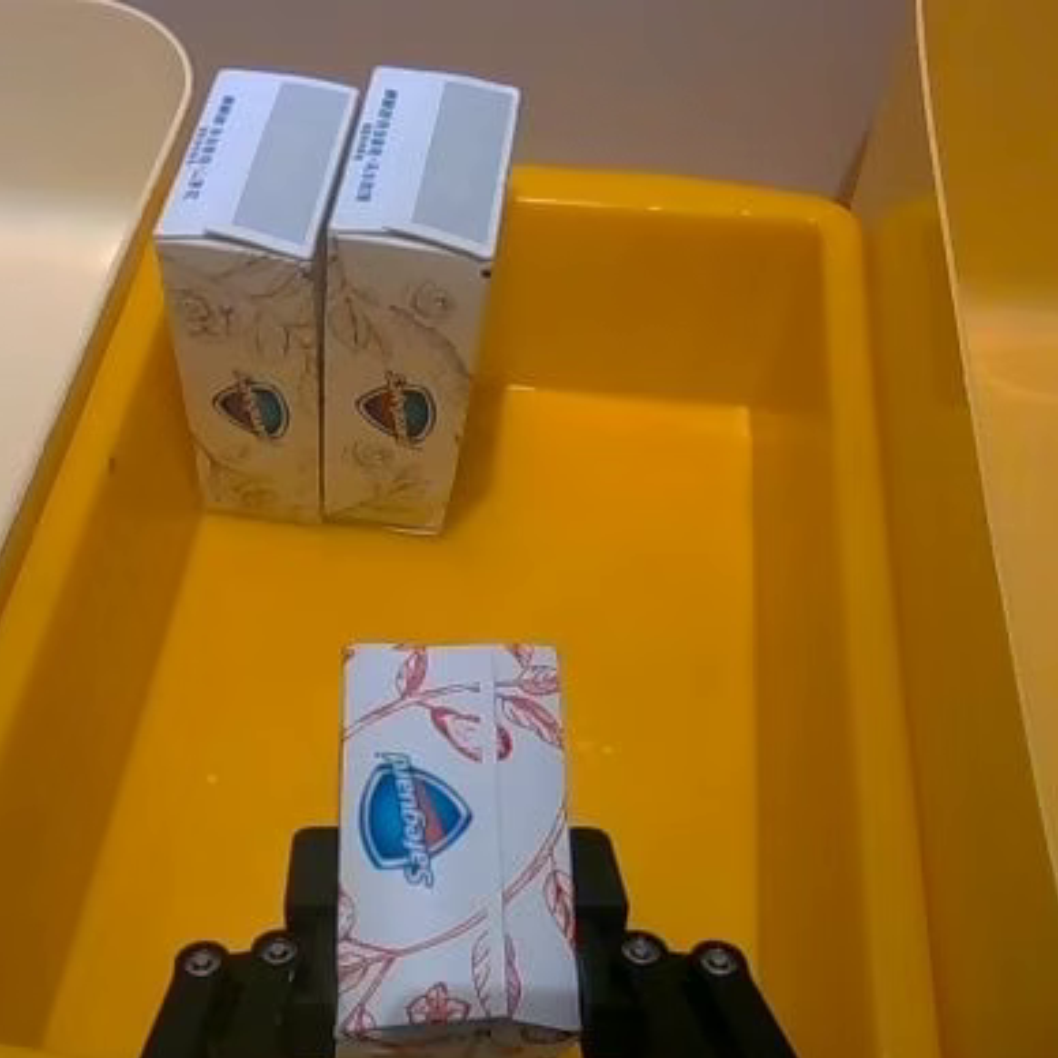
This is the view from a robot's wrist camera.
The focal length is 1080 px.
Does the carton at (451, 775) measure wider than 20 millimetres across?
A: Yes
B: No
A
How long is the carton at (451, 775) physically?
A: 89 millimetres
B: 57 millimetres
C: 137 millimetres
B
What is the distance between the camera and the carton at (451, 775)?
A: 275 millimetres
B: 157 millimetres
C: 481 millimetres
B
